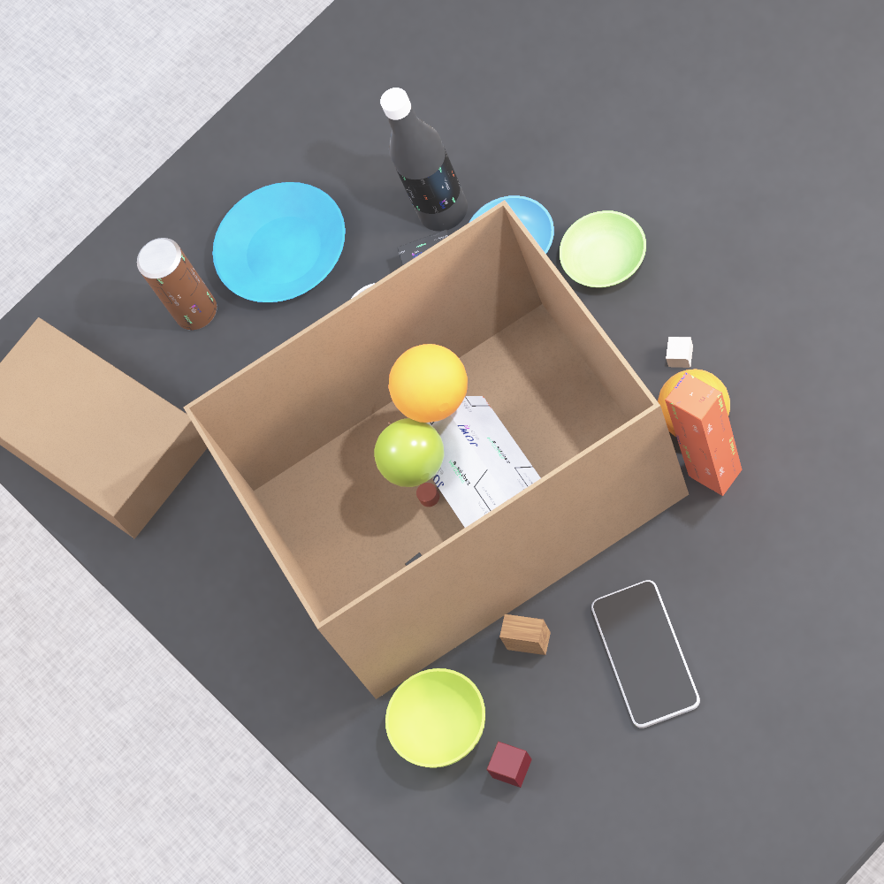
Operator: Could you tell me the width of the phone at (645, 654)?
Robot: 7cm
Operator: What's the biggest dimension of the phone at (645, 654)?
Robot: 15cm
